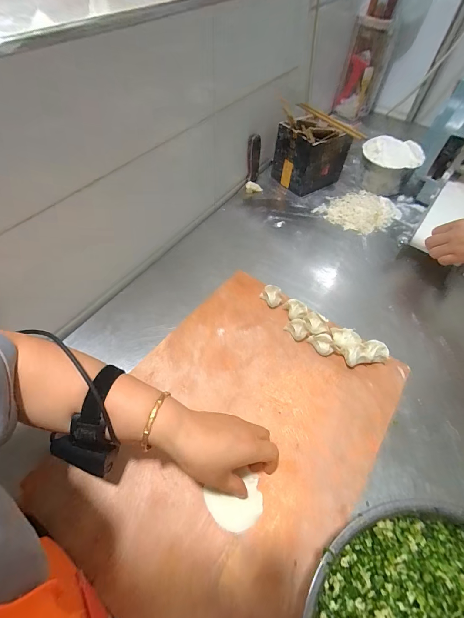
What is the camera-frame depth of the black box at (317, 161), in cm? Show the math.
Edge pixels: (318, 121), (291, 192)
Physical size across the line of sight ~ 19.6 cm
Size in the image = sqrt((318 - 291)**2 + (192 - 121)**2) = 76 px
Focal length ~ 290 px
Depth = focal length * physical size / size in the image = 290 * 19.6 / 76 = 74.8 cm
